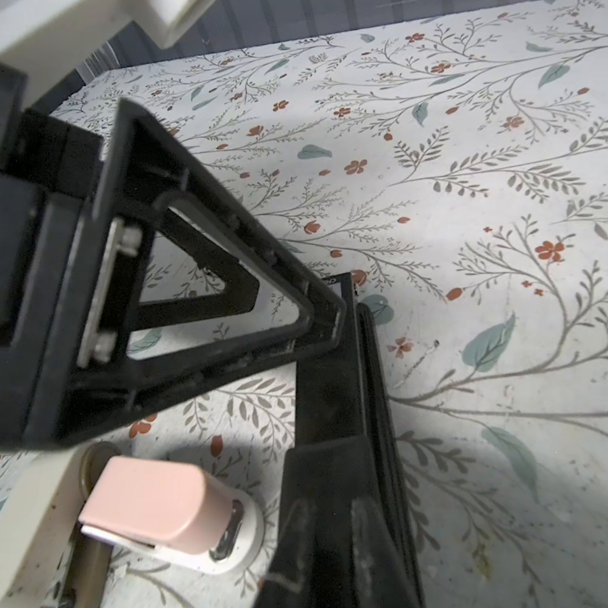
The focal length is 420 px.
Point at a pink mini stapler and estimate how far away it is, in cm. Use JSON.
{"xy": [159, 508], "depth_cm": 13.6}
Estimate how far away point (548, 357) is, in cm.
17.1
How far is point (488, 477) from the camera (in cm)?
14.9
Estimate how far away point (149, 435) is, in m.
0.20
